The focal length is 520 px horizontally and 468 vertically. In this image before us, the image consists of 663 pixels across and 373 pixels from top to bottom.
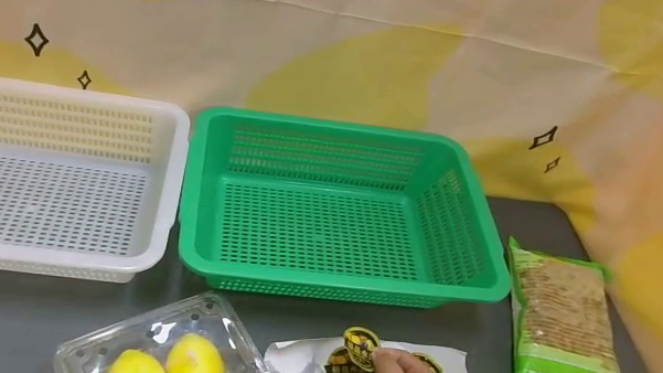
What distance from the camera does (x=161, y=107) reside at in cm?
63.3

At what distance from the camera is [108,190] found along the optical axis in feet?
2.092

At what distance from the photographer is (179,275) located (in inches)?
23.38

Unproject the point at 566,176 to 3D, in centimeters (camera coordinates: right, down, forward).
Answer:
(32.3, -1.2, 80.1)

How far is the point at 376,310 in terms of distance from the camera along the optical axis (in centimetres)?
63.9

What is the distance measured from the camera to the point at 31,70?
1.926ft

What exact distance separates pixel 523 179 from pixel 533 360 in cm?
30.5

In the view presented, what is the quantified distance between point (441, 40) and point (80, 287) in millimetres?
516

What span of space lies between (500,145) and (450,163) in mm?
82

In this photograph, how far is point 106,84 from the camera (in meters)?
0.614

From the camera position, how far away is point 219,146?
0.659m

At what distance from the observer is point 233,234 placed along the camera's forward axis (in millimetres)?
646

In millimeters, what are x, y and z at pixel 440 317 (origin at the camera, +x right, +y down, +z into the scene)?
(136, 184, 680)

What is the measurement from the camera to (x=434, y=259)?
0.682m

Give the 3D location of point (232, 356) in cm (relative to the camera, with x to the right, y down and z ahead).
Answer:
(-9.5, 18.3, 48.5)
